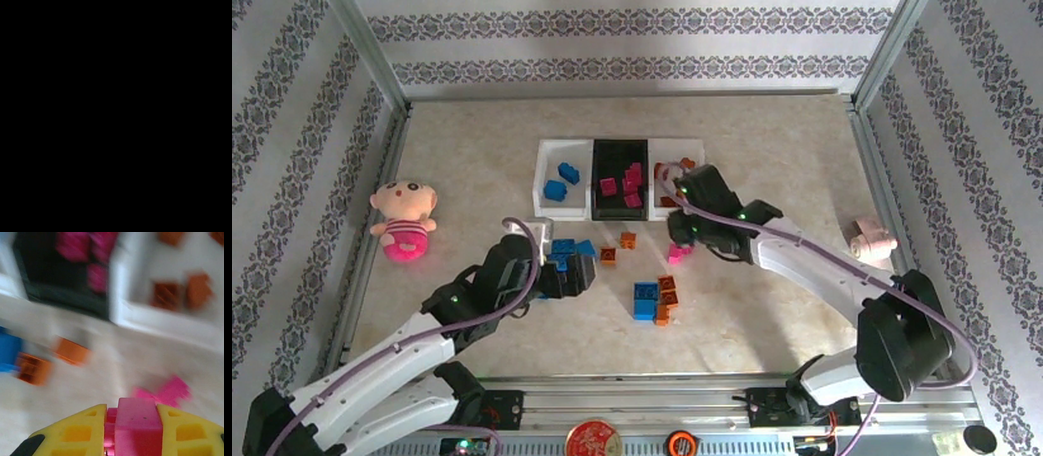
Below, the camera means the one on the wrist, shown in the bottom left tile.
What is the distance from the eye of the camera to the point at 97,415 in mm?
79

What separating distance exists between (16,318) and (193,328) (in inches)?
9.34

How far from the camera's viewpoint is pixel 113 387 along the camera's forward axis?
0.725 feet

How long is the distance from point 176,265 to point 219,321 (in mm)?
87

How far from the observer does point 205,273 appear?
184mm

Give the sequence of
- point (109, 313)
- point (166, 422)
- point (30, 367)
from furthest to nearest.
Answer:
point (30, 367) → point (109, 313) → point (166, 422)

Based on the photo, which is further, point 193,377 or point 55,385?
point 55,385

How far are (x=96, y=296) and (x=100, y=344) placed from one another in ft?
0.207

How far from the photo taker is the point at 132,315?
0.618 ft

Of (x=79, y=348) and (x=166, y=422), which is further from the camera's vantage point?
(x=79, y=348)

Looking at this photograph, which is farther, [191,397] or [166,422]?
[191,397]

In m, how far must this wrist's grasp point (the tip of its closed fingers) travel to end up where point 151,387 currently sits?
0.125

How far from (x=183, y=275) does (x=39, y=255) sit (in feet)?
0.582

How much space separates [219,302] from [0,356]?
26.9cm

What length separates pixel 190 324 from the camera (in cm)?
17.0

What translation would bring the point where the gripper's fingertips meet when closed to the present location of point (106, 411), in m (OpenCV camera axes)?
(-0.010, -0.006, -0.011)

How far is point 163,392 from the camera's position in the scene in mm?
177

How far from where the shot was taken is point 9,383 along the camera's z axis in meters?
0.256

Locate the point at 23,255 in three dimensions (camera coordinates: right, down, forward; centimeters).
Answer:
(-9.7, -9.7, 20.8)

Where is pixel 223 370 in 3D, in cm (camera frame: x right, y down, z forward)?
(12.4, 2.9, 19.5)

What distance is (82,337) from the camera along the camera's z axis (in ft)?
0.795

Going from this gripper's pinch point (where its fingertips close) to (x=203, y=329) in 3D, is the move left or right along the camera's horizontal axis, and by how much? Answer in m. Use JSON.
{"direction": "right", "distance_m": 0.079}

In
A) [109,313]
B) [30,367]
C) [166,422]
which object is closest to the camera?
[166,422]

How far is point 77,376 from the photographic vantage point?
0.235m

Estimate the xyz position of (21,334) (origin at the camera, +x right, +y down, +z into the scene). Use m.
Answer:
(-0.126, -0.014, 0.265)

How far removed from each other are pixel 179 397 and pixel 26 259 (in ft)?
0.729

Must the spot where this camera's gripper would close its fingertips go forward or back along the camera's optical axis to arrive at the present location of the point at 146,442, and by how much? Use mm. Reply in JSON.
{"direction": "back", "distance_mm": 32}
